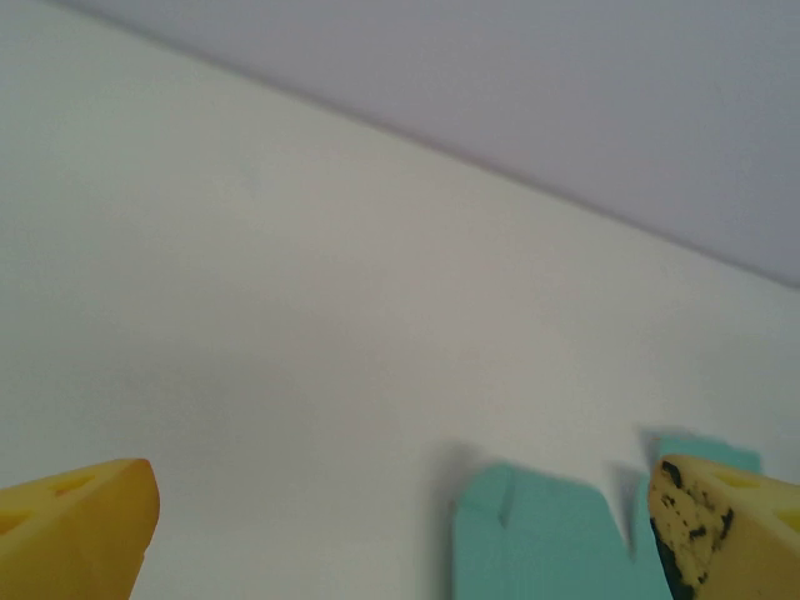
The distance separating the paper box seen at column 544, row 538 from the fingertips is 24.9 centimeters.
